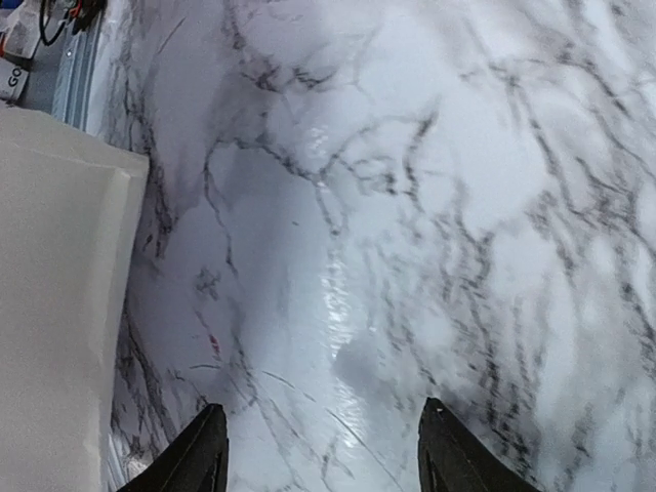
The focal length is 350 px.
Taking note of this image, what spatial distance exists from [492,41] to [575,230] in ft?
0.202

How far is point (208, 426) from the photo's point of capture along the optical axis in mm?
79

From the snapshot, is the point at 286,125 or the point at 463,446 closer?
the point at 463,446

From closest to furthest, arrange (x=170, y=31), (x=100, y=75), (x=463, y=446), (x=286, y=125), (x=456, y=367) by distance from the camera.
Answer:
(x=463, y=446) < (x=456, y=367) < (x=286, y=125) < (x=170, y=31) < (x=100, y=75)

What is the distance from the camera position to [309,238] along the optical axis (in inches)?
4.79

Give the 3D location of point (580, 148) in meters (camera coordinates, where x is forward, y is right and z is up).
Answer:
(0.076, 0.072, 0.026)

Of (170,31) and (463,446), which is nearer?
(463,446)

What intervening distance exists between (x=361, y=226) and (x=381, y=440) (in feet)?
0.238

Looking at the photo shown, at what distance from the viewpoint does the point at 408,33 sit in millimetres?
102

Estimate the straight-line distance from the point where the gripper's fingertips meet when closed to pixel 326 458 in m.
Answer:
0.037

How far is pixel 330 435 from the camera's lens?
0.116 m

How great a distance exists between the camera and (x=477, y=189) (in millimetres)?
93

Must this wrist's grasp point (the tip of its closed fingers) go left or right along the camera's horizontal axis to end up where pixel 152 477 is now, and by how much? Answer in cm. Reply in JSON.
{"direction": "left", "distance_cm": 3.6}

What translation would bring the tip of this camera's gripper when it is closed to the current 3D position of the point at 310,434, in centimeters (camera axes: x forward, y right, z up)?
(2.7, -0.5, -2.0)

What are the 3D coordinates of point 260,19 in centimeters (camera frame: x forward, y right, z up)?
(13.7, -2.7, 10.1)

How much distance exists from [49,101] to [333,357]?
1.463 feet

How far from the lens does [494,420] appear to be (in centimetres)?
8.7

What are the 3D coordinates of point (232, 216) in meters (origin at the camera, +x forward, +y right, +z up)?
(0.141, -0.036, 0.011)

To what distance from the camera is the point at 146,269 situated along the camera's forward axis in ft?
0.575

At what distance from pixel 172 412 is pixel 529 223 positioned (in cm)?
18.6

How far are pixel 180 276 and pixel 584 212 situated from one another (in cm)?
16.1

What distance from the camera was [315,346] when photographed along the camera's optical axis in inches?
4.72

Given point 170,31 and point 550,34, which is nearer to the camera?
point 550,34

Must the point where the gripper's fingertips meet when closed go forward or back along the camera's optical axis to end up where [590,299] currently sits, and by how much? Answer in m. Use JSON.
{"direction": "back", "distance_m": 0.018}

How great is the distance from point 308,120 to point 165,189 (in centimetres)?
8.8

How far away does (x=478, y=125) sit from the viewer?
0.302 ft

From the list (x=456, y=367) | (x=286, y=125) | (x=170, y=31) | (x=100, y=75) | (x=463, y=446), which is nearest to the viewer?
(x=463, y=446)
